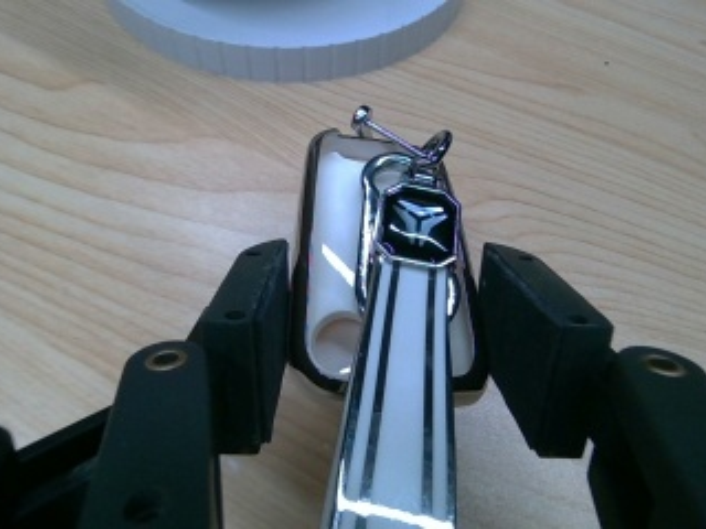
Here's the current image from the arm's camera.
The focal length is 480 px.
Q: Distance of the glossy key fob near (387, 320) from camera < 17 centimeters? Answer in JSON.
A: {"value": true}
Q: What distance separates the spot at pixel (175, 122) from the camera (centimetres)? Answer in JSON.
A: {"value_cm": 17.0}
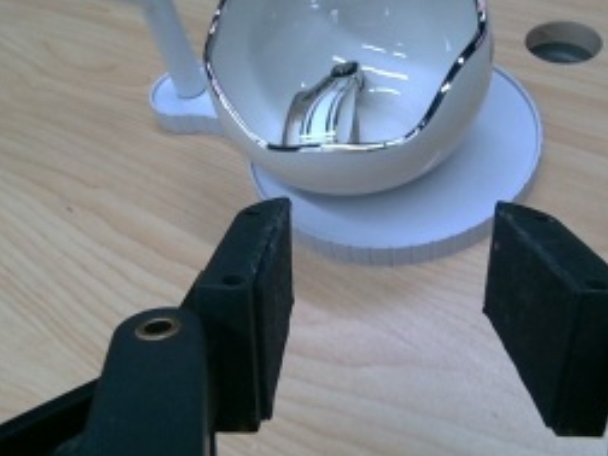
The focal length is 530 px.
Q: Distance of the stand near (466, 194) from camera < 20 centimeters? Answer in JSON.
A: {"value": false}
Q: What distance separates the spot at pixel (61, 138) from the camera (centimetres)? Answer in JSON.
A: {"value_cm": 38.0}
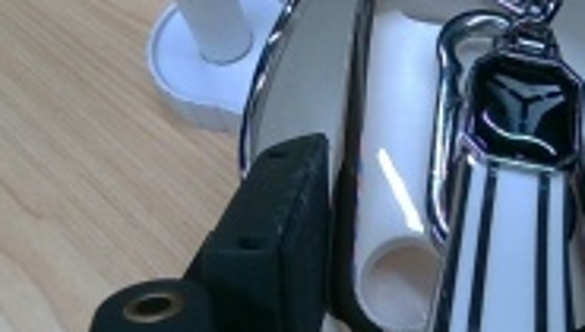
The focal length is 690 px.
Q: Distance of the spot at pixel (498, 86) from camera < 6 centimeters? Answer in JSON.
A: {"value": false}
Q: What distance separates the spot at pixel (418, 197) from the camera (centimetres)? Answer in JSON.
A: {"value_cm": 9.3}
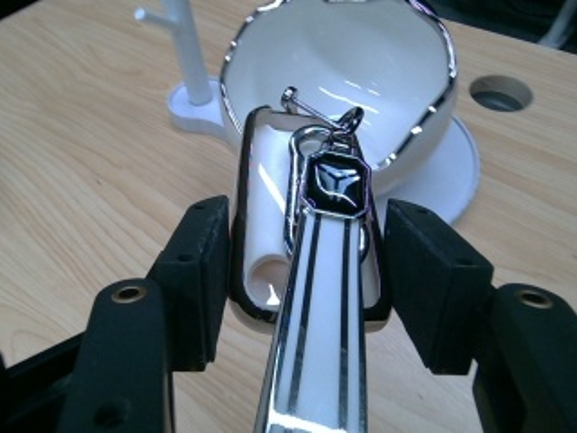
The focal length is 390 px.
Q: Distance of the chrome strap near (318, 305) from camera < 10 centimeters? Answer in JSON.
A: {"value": true}
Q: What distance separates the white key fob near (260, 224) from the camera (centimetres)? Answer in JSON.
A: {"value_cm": 9.6}
